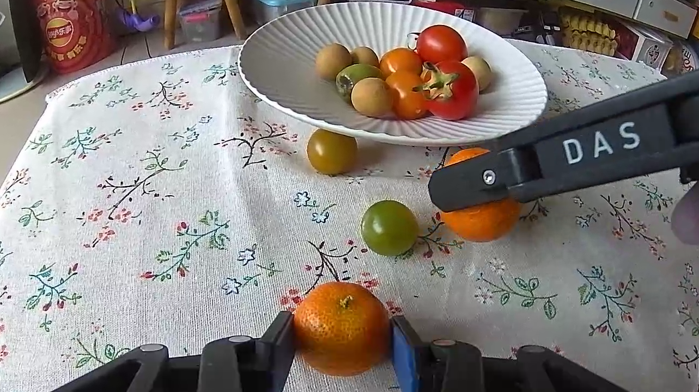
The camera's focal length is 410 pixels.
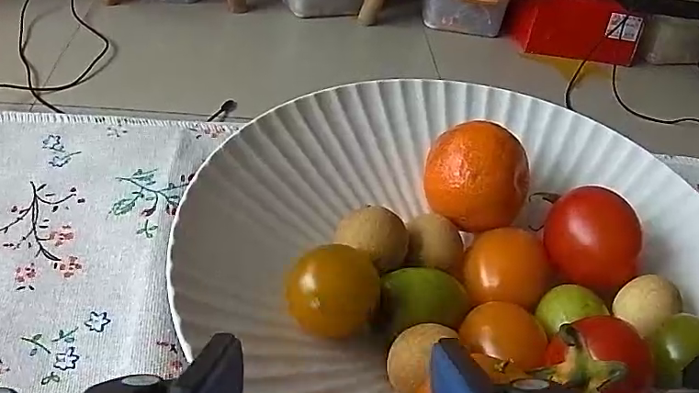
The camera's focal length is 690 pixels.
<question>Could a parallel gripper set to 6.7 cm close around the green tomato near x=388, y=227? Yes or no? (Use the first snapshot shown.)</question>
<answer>Yes</answer>
